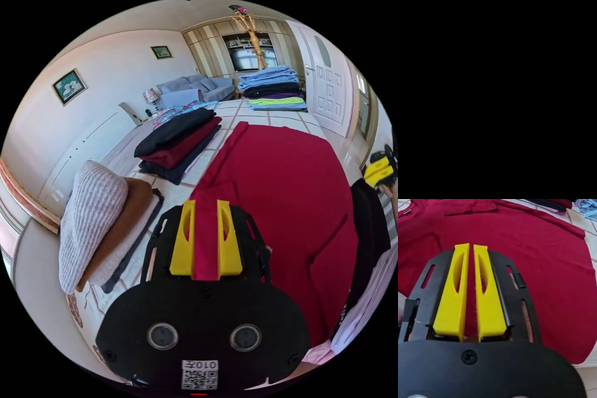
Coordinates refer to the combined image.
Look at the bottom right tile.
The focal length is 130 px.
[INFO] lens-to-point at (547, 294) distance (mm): 318
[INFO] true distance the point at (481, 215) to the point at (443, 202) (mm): 179
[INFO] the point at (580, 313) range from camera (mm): 321
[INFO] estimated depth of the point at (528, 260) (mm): 338
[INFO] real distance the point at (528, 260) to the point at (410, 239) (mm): 349
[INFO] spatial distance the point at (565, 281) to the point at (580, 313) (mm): 100
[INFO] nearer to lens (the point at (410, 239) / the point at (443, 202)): point at (410, 239)
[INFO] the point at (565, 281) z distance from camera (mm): 343
